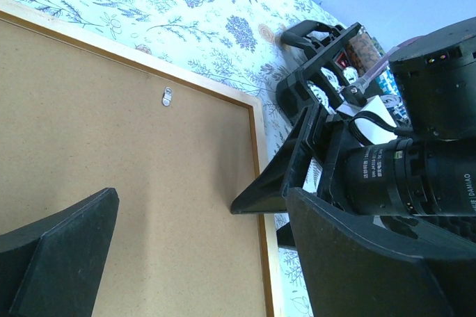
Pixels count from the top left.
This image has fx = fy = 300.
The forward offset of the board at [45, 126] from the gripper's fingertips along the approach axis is 81 mm.
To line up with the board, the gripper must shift left.
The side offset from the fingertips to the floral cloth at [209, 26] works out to 4 mm to the right.
